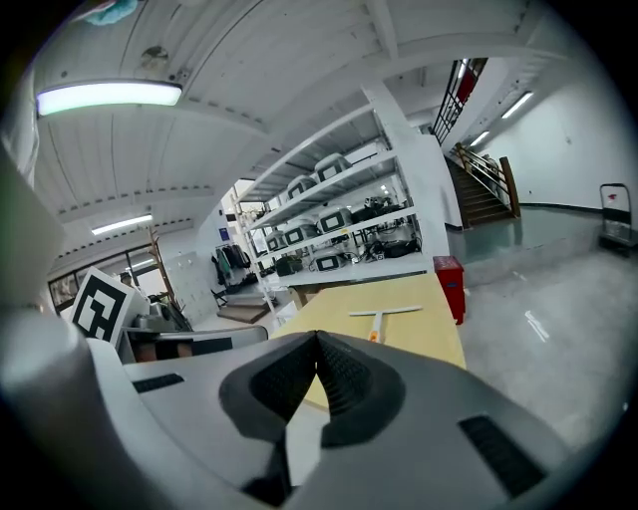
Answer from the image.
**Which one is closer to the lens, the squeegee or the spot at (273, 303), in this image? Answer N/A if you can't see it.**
The squeegee.

